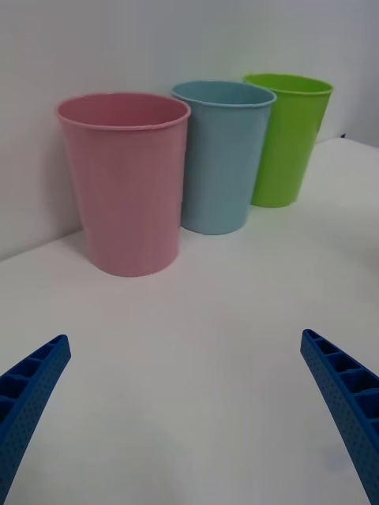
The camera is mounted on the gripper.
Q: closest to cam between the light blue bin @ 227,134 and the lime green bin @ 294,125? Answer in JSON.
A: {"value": "light blue bin"}
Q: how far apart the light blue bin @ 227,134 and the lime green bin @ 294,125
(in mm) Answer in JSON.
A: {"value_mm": 165}
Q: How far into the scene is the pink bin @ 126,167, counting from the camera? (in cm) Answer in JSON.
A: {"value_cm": 35.7}
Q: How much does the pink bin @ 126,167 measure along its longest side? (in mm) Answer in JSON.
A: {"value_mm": 265}
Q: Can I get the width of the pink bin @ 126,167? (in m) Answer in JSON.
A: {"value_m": 0.140}
